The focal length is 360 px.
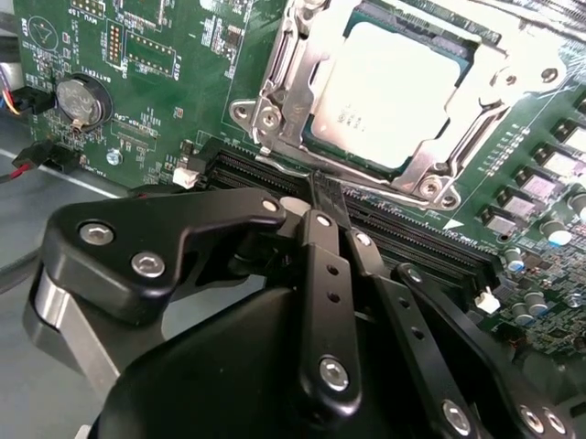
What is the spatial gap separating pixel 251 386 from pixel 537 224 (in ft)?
0.47

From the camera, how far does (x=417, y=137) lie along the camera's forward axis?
13.2cm

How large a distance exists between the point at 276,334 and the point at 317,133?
0.09m

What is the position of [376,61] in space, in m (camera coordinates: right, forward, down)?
(0.028, 0.118, -0.051)

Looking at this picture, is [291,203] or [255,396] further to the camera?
[291,203]

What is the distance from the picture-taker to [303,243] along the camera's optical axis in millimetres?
105

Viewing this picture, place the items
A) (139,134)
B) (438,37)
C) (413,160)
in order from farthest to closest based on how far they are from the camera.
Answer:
(139,134), (413,160), (438,37)

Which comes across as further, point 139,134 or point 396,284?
point 139,134

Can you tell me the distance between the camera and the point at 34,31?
0.470ft

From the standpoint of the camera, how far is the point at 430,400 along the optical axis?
0.07m

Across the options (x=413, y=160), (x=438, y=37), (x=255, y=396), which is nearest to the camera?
(x=255, y=396)

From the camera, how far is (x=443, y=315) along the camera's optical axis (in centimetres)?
10.3

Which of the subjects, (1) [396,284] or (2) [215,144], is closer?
(1) [396,284]

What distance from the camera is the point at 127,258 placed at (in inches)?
2.78

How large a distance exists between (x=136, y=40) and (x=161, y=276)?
0.11 m

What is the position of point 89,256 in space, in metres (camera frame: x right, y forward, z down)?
(-0.038, 0.067, 0.007)

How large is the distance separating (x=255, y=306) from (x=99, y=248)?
34mm

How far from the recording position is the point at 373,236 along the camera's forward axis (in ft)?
0.55

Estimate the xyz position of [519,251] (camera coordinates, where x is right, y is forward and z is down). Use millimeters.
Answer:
(101, 160, 15)

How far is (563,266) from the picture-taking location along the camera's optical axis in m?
0.16

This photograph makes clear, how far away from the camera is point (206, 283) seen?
0.10m

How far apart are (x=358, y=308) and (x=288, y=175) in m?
0.07
